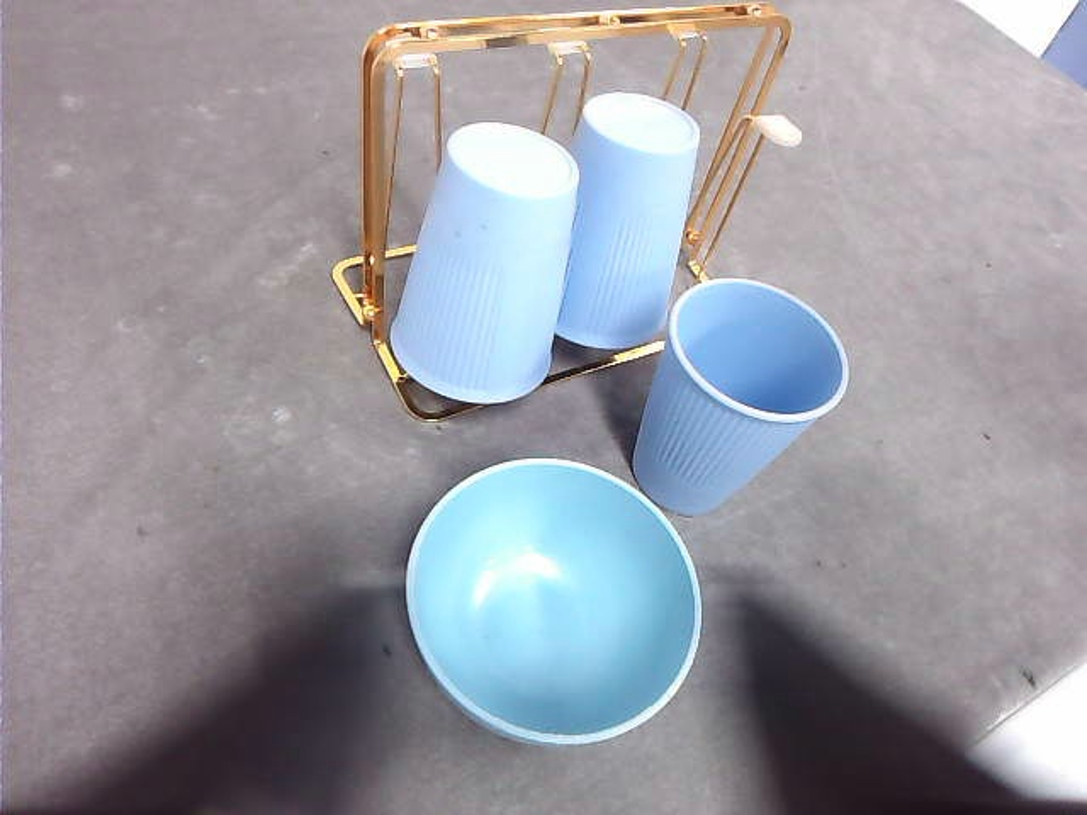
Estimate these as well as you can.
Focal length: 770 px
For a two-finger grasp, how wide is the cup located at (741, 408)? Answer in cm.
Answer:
7.6 centimeters
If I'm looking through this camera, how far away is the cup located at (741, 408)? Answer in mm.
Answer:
322 millimeters
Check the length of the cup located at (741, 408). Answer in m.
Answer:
0.119 meters
